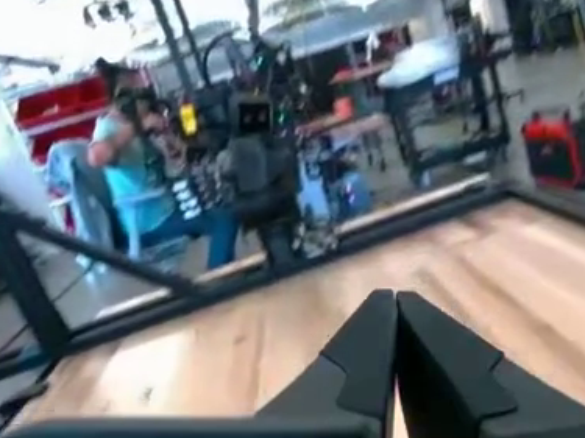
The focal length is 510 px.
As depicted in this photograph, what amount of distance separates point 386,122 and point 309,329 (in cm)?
290.4

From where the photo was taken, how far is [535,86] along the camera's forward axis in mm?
3906

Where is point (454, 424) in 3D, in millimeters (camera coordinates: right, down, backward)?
(21, 27, -64)

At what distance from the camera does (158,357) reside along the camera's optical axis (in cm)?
66.4

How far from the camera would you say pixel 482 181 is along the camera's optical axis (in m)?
0.845

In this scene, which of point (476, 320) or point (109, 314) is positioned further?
point (109, 314)

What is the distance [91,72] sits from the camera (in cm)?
360.1

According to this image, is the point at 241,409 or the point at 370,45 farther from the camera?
the point at 370,45

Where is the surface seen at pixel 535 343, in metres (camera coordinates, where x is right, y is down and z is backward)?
(0.203, 0.104, -0.397)

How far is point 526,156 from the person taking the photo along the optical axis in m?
3.298

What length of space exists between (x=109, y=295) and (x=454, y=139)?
3.146 m

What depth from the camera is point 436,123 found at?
367.8cm

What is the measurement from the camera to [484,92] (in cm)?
352.2

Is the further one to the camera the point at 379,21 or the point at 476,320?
the point at 379,21

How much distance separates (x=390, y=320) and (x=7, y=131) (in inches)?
160.94

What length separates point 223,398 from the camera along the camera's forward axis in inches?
19.91

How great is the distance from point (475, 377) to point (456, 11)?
4399 mm
